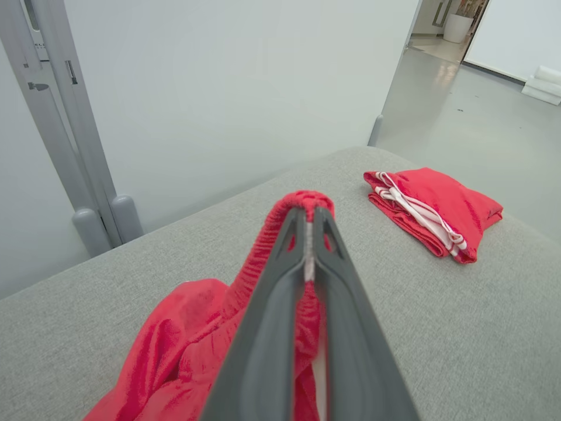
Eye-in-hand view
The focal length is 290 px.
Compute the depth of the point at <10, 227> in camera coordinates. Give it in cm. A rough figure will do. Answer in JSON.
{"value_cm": 49}
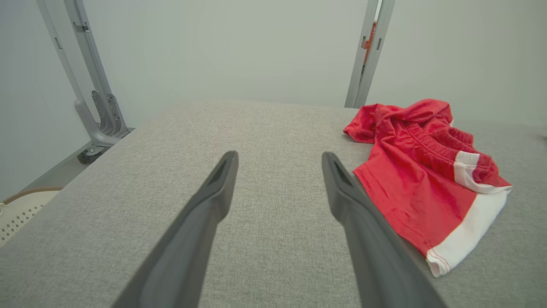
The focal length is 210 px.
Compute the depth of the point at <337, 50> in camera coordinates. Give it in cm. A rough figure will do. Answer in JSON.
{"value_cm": 71}
